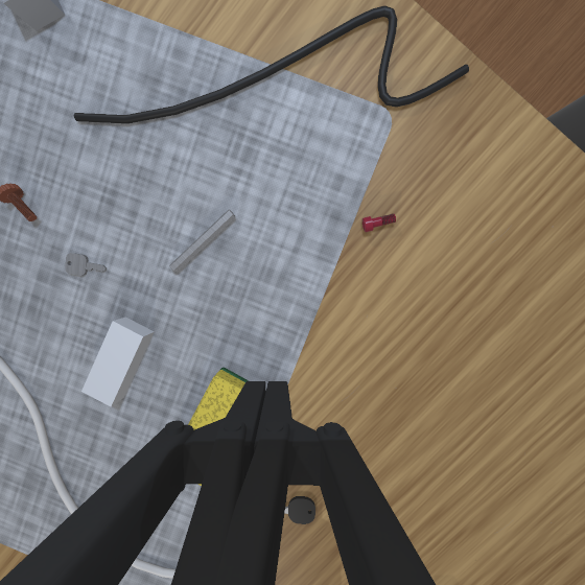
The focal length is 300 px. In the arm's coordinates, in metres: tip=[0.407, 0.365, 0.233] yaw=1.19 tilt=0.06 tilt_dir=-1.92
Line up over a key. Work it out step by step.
Key: pixel (301, 510)
Where the gripper would land: (292, 319)
Gap right in the picture ≈ 0.010 m
Gap up in the picture ≈ -0.183 m
Picture right, in the arm's axes = (cos(yaw), sin(yaw)) = (cos(1.19), sin(1.19)) = (0.372, 0.928)
Picture up, in the arm's axes = (-sin(yaw), cos(yaw)) = (-0.928, 0.372)
Move = gap right · picture right + gap up · picture up = 0.010 · (0.372, 0.928) + (-0.183) · (-0.928, 0.372) = (0.174, -0.059) m
New position = tip + move = (0.407, 0.365) + (0.174, -0.059) = (0.581, 0.306) m
Length of the move = √(0.174² + (-0.059)²) = 0.184 m
Already lined up (within 0.02 m)? 0.184 ≥ 0.02, so no
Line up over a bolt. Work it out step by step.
Bolt: pixel (377, 221)
Where the gripper would land: (292, 319)
Gap right in the picture ≈ 0.071 m
Gap up in the picture ≈ 0.086 m
Picture right, in the arm's axes = (cos(yaw), sin(yaw)) = (cos(1.19), sin(1.19)) = (0.372, 0.928)
Picture up, in the arm's axes = (-sin(yaw), cos(yaw)) = (-0.928, 0.372)
Move = gap right · picture right + gap up · picture up = 0.071 · (0.372, 0.928) + 0.086 · (-0.928, 0.372) = (-0.053, 0.098) m
New position = tip + move = (0.407, 0.365) + (-0.053, 0.098) = (0.354, 0.463) m
Length of the move = √((-0.053)² + 0.098²) = 0.111 m
Already lined up (within 0.02 m)? 0.111 ≥ 0.02, so no
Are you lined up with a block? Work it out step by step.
Block: pixel (117, 360)
Where the gripper would land: (292, 319)
Gap right in the picture ≈ -0.154 m
Gap up in the picture ≈ -0.036 m
Picture right, in the arm's axes = (cos(yaw), sin(yaw)) = (cos(1.19), sin(1.19)) = (0.372, 0.928)
Picture up, in the arm's axes = (-sin(yaw), cos(yaw)) = (-0.928, 0.372)
Move = gap right · picture right + gap up · picture up = -0.154 · (0.372, 0.928) + (-0.036) · (-0.928, 0.372) = (-0.024, -0.156) m
New position = tip + move = (0.407, 0.365) + (-0.024, -0.156) = (0.383, 0.209) m
Length of the move = √((-0.024)² + (-0.156)²) = 0.158 m
Lined up (within 0.02 m)? 0.158 ≥ 0.02, so no
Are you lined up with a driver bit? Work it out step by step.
Driver bit: pixel (203, 240)
Where the gripper would land: (292, 319)
Gap right in the picture ≈ -0.078 m
Gap up in the picture ≈ 0.070 m
Picture right, in the arm's axes = (cos(yaw), sin(yaw)) = (cos(1.19), sin(1.19)) = (0.372, 0.928)
Picture up, in the arm's axes = (-sin(yaw), cos(yaw)) = (-0.928, 0.372)
Move = gap right · picture right + gap up · picture up = -0.078 · (0.372, 0.928) + 0.070 · (-0.928, 0.372) = (-0.094, -0.046) m
New position = tip + move = (0.407, 0.365) + (-0.094, -0.046) = (0.313, 0.319) m
Length of the move = √((-0.094)² + (-0.046)²) = 0.105 m
Lined up (within 0.02 m)? 0.105 ≥ 0.02, so no
